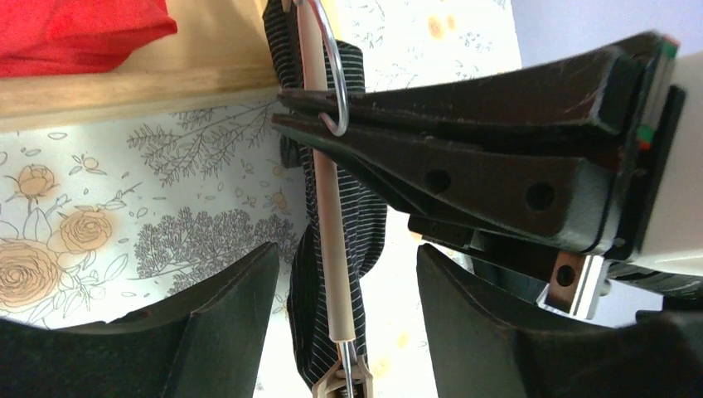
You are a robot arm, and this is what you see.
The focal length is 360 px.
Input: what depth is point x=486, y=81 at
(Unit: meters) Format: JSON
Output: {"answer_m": 0.115}
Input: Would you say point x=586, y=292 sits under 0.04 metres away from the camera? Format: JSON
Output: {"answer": false}
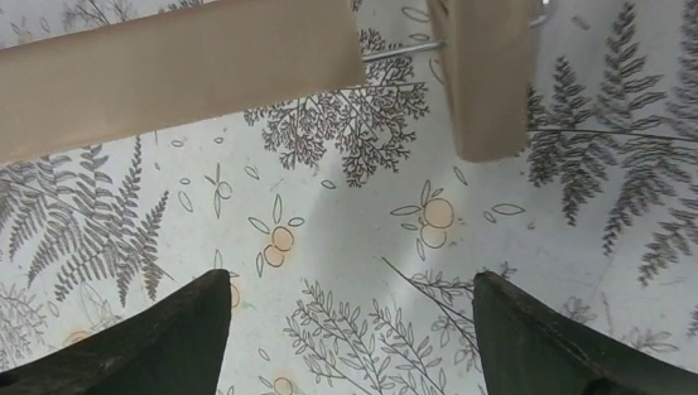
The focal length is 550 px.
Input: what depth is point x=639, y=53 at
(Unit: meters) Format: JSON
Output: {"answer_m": 0.150}
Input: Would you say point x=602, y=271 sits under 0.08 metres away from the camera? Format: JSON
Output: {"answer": false}
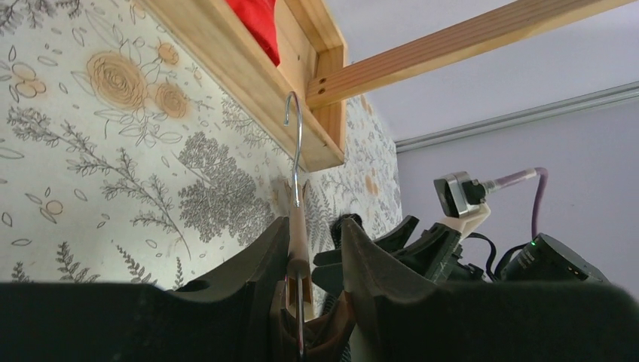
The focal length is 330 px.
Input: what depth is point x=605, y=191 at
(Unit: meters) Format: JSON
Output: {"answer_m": 0.729}
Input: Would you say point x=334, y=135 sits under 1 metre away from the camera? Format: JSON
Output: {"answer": true}
